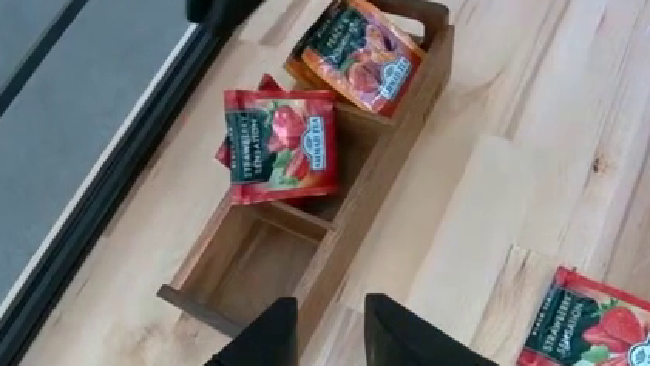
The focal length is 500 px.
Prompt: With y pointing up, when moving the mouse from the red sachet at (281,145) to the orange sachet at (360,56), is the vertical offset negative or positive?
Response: positive

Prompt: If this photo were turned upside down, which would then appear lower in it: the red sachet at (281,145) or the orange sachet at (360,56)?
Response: the orange sachet

